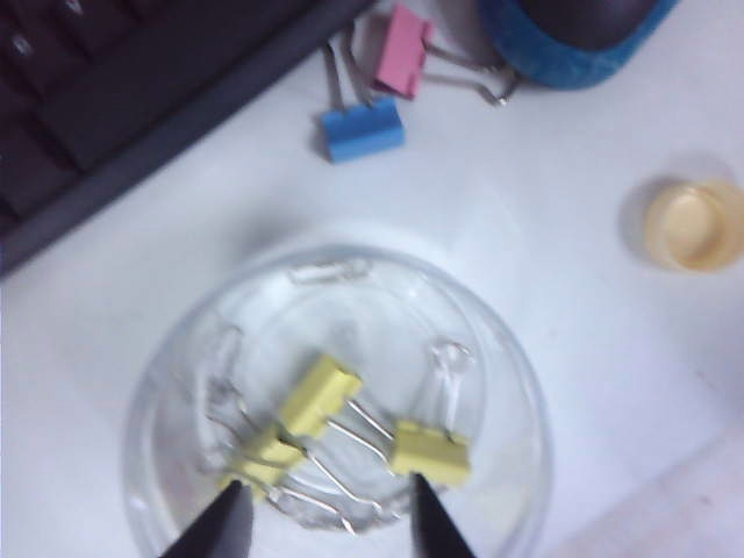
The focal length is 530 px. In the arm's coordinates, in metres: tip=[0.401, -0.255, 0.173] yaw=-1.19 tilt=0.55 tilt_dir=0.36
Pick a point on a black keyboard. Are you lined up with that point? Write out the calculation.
Black keyboard: pixel (112, 84)
Going straight down, the gripper lands at: (351, 401)
Error right in the image ≈ -0.072 m
Error up in the image ≈ 0.098 m
Image right, in the arm's axes = (cos(yaw), sin(yaw)) = (cos(-1.19), sin(-1.19)) = (0.372, -0.928)
Image up, in the arm's axes = (-sin(yaw), cos(yaw)) = (0.928, 0.372)
Move = error right × image right + error up × image up = -0.072 × (0.372, -0.928) + 0.098 × (0.928, 0.372) = (0.064, 0.103) m
New position = tip + move = (0.401, -0.255) + (0.064, 0.103) = (0.465, -0.152) m
Distance to move = √(0.064² + 0.103²) = 0.121 m
Lined up (within 0.02 m)? 0.121 ≥ 0.02, so no
